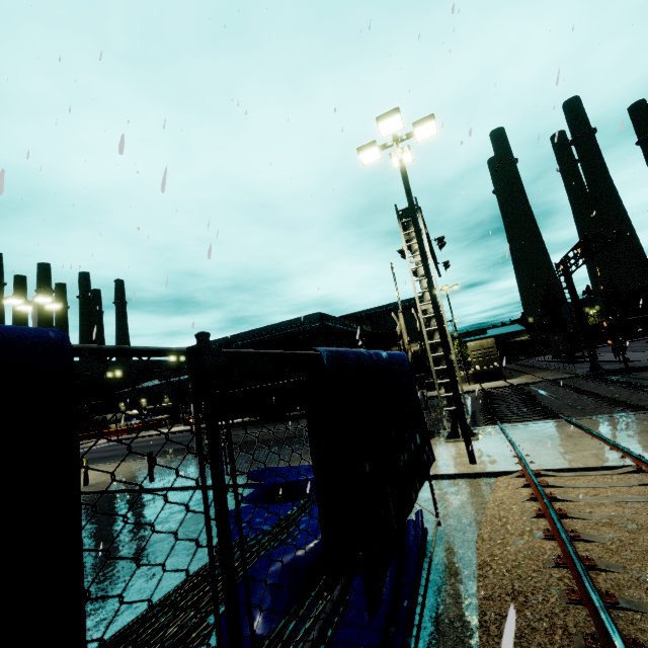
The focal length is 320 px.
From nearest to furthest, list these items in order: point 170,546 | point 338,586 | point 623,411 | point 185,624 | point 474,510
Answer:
point 338,586, point 185,624, point 474,510, point 170,546, point 623,411

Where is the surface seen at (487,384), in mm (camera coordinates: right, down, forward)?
(14975, 5517, 29672)

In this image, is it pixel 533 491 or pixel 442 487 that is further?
pixel 442 487

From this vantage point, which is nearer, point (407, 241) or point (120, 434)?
point (407, 241)

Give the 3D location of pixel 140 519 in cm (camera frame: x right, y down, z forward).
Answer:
(-522, 557, 921)

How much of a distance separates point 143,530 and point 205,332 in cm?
958

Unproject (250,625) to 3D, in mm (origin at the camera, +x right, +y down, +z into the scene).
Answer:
(-311, 1275, 1371)

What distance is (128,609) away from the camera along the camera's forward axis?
5059 mm

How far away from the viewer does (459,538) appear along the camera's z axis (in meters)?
5.42

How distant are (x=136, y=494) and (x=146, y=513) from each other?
10.5ft

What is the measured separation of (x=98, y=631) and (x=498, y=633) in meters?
5.34

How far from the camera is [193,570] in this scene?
5.88 m

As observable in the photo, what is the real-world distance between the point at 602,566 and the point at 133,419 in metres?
64.2

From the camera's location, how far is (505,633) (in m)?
0.57

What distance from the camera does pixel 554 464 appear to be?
7547 mm

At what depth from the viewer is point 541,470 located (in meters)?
7.39

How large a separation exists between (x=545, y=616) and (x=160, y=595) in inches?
216

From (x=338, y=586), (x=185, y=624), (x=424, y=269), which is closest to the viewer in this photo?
(x=338, y=586)

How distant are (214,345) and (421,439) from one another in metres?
41.4

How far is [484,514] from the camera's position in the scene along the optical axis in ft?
19.9

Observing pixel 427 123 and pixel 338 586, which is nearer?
pixel 338 586

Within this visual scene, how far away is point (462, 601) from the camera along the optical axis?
3.99 m

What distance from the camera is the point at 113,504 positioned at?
11320 mm
